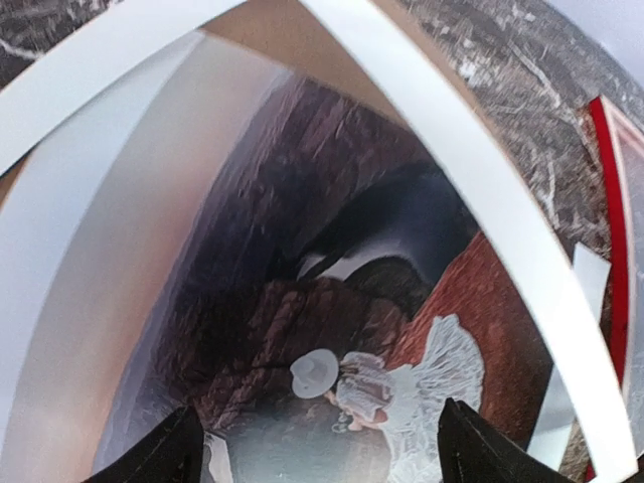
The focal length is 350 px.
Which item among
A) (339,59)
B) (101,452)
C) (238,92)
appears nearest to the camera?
(101,452)

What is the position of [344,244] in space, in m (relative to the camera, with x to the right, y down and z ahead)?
(0.015, 0.001, 0.169)

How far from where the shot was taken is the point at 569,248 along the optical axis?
0.710ft

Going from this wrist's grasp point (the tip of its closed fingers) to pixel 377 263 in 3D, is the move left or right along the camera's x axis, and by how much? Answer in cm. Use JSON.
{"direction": "right", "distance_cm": 3.0}

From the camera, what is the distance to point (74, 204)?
13.9cm

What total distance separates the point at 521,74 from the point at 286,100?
22.7cm

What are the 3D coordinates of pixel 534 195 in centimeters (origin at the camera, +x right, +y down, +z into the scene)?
(16.4, -3.5, 21.8)

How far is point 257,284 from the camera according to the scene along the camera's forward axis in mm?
155

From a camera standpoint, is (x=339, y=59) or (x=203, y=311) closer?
(x=203, y=311)

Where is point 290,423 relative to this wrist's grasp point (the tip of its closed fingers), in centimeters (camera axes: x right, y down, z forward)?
(-1.3, 3.0, 5.3)

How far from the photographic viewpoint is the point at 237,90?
171mm

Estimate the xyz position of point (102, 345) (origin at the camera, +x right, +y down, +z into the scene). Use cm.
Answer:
(-9.5, 4.6, 13.1)

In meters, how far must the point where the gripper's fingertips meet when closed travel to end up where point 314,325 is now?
0.067

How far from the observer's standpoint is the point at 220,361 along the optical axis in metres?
0.144

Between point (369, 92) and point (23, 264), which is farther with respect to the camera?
point (369, 92)

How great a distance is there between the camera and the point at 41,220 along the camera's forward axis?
133 millimetres

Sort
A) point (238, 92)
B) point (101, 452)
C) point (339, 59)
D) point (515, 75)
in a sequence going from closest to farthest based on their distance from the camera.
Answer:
1. point (101, 452)
2. point (238, 92)
3. point (339, 59)
4. point (515, 75)

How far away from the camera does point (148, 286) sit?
0.142 meters

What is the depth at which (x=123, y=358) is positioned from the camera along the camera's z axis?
5.21 inches

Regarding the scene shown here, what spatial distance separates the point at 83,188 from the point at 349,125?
5.67 inches

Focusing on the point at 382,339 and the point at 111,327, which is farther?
the point at 382,339

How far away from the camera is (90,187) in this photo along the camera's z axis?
0.467 ft

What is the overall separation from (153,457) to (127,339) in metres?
0.087

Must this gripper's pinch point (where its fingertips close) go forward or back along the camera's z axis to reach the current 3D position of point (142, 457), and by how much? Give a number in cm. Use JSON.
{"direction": "back", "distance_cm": 3.2}

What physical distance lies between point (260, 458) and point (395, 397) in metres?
0.074

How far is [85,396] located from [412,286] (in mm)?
171

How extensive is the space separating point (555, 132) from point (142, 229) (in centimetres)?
32.4
